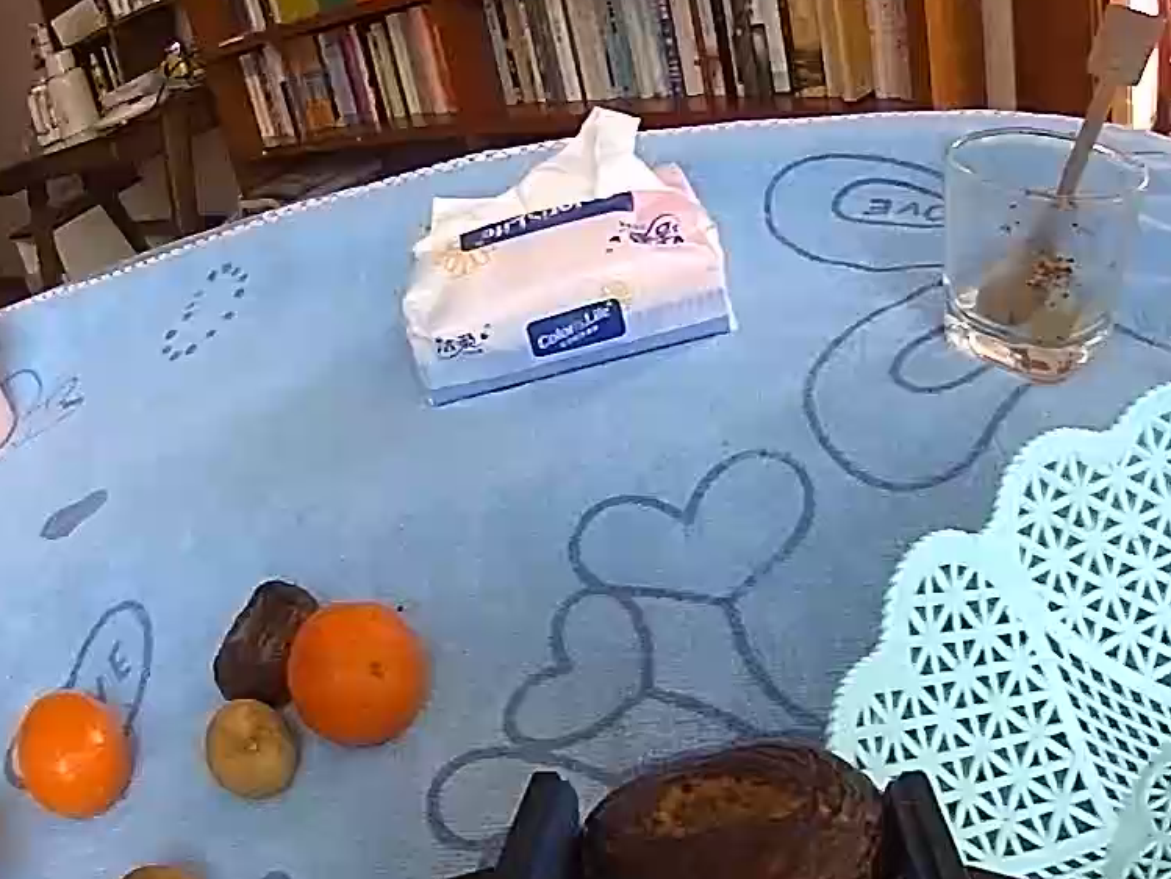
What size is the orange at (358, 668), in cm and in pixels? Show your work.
True span ≈ 3.8 cm
Edge pixels: (358, 602), (358, 745)
Span in pixels = 745 - 602 = 143 px
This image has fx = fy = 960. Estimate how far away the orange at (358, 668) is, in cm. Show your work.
Distance from the camera = focal length × true span / span in pixels = 960 × 3.8 / 143 = 25.5 cm
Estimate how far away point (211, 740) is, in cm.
23.4
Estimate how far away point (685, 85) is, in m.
1.322
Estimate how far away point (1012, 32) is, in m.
1.173
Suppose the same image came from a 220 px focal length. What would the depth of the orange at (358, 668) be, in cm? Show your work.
Distance from the camera = focal length × true span / span in pixels = 220 × 3.8 / 143 = 5.8 cm
